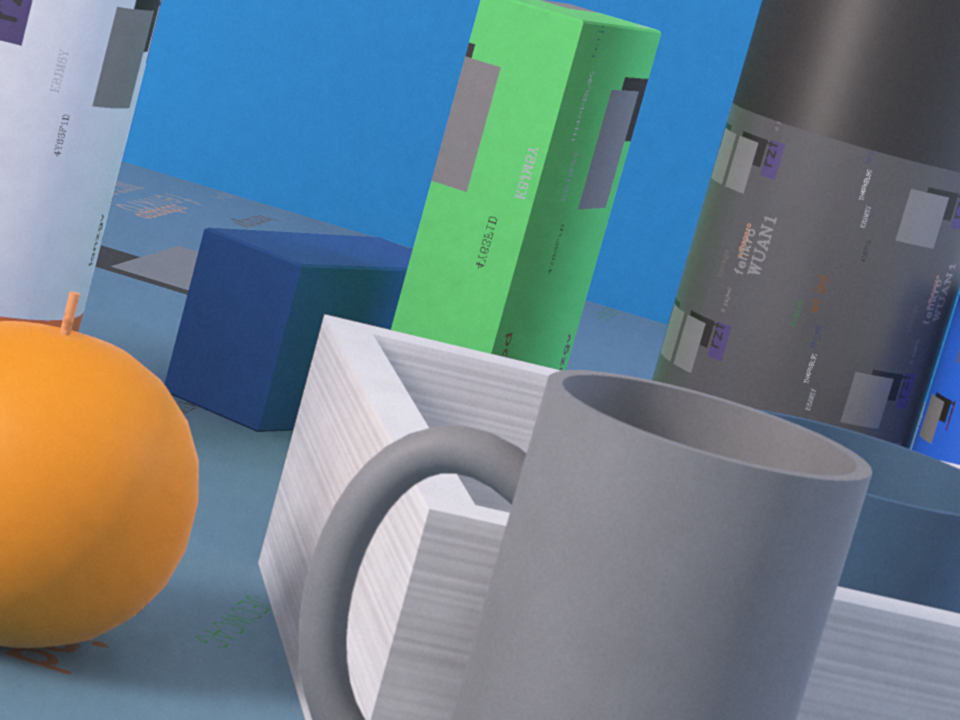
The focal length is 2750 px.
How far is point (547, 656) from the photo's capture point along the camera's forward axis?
52.6 centimetres

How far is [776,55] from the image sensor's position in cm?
86.8

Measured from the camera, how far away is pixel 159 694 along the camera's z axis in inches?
25.77

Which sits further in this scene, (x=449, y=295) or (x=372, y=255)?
(x=372, y=255)

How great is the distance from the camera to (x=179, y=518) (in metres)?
0.646

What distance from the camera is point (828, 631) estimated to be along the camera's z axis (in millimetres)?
606

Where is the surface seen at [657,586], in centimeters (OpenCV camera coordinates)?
(3.3, 4.3, 51.7)

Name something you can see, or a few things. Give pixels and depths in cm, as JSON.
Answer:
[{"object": "box", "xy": [526, 179], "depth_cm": 89.5}]

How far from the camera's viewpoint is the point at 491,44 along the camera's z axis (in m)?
0.896

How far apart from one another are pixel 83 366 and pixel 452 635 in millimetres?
114

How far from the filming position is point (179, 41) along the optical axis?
58.48 inches

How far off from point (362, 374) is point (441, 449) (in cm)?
16.0

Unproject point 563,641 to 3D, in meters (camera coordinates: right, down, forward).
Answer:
(0.016, 0.054, 0.524)

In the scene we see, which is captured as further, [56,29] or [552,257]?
[552,257]

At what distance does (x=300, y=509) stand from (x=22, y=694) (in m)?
0.131

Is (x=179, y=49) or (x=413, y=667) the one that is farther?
(x=179, y=49)

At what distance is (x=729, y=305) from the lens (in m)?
0.873
